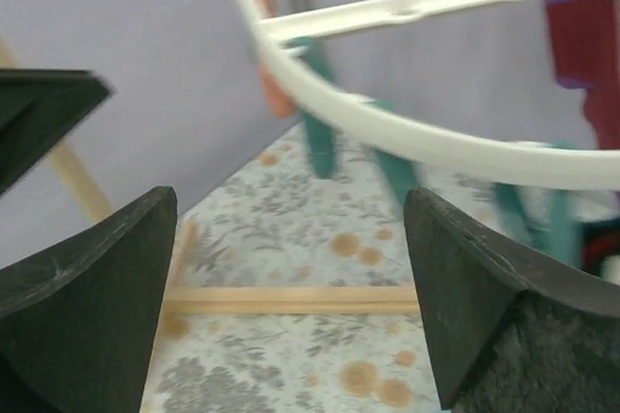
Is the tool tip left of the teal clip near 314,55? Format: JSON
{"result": true}

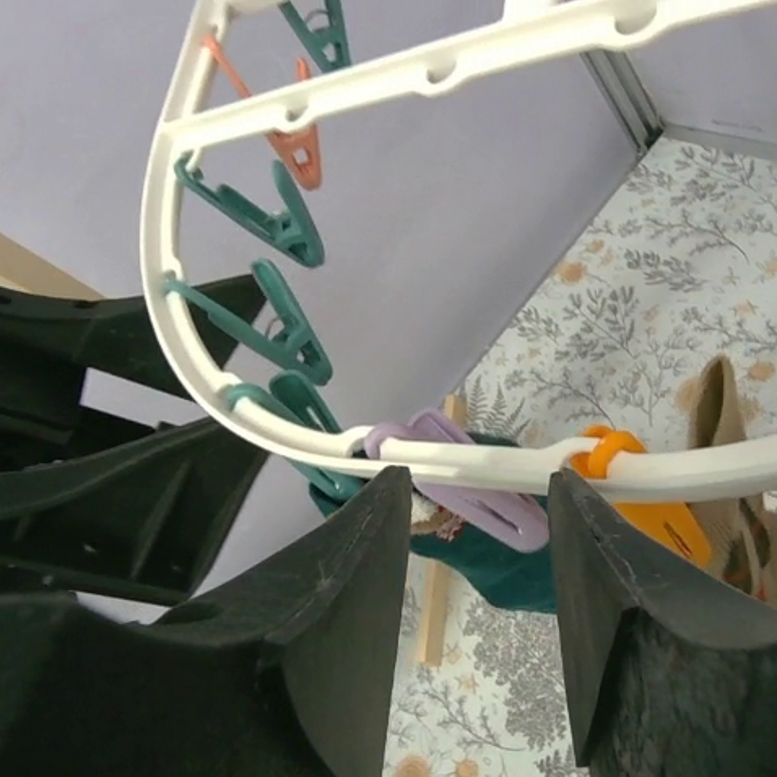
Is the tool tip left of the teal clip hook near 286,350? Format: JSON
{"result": false}

